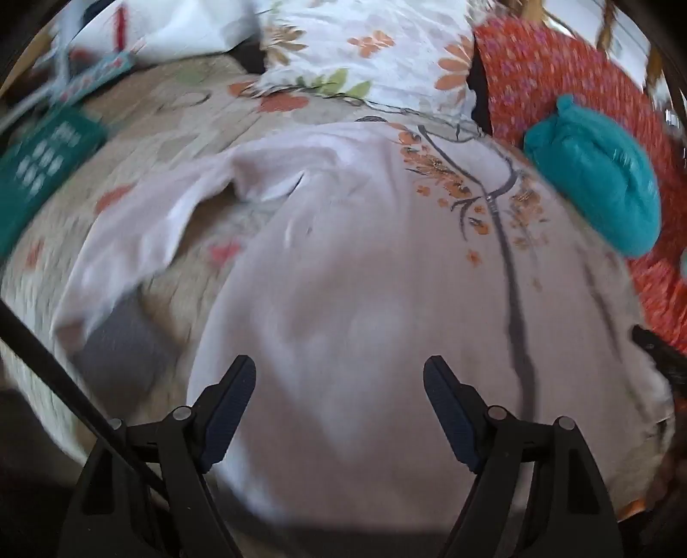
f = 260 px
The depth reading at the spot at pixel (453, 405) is 0.077 meters.
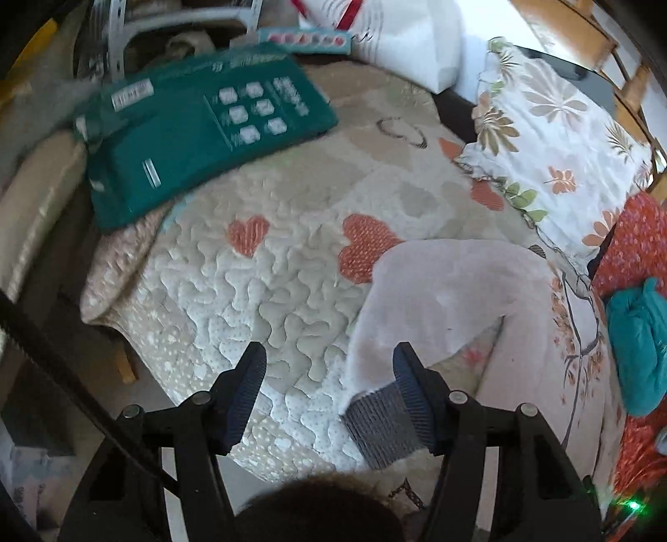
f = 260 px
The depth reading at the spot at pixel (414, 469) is 0.171 meters.
